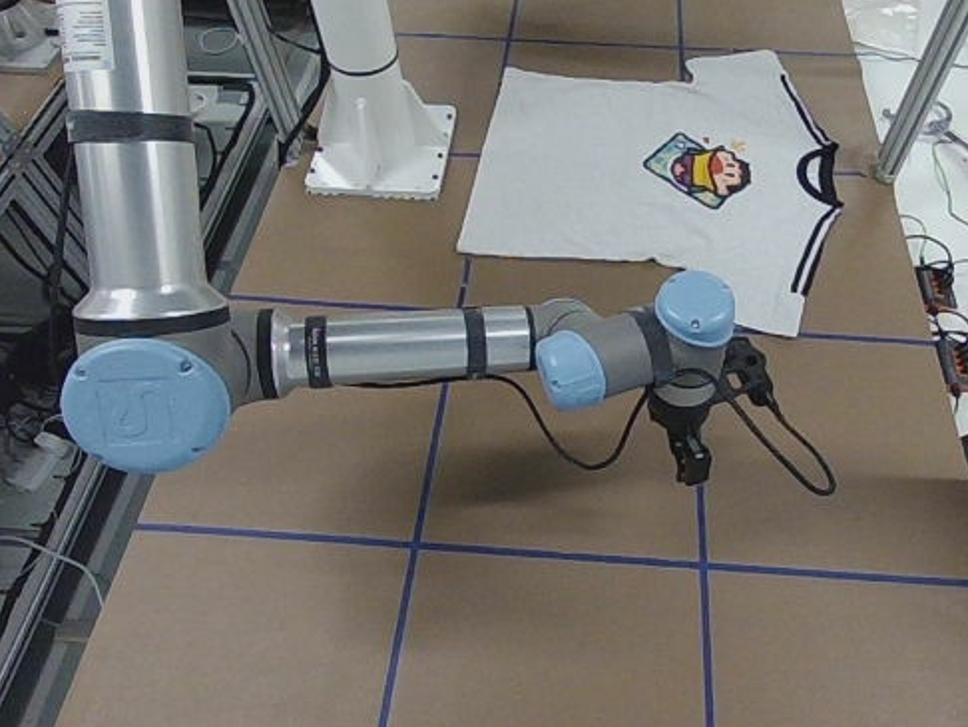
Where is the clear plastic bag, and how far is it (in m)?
(889, 8), 1.971 m
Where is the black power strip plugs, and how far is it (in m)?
(959, 357), 1.292 m
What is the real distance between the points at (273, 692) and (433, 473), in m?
0.342
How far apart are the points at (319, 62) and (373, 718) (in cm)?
104.6
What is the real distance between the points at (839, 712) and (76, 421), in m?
0.888
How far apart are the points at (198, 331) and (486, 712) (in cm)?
59.8
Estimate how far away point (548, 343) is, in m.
0.703
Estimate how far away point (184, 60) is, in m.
0.582
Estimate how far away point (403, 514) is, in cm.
105.2
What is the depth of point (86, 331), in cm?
57.5
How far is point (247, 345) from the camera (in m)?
0.720
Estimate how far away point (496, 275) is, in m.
1.304
